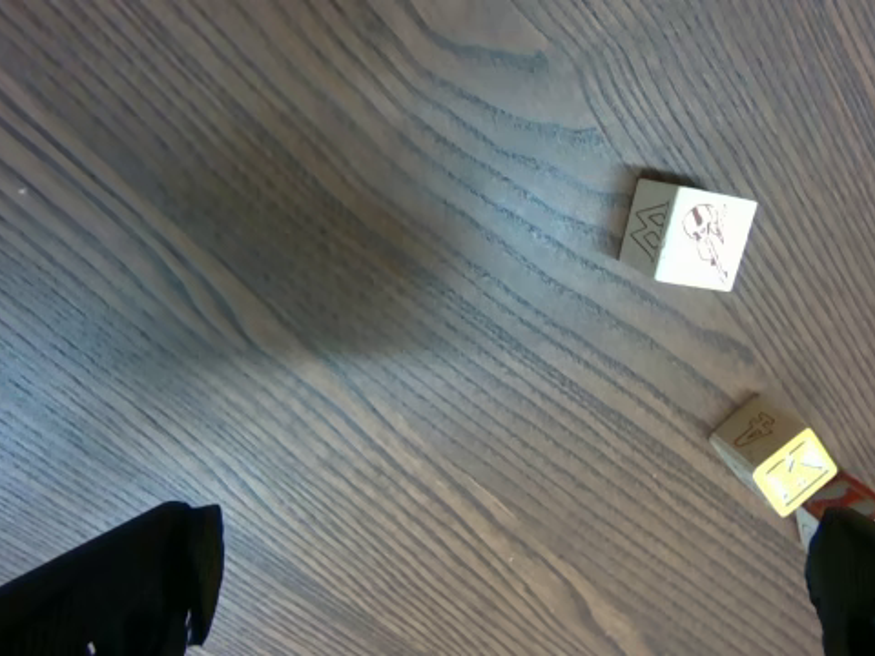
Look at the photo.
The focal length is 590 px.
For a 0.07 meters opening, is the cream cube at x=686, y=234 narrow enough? yes
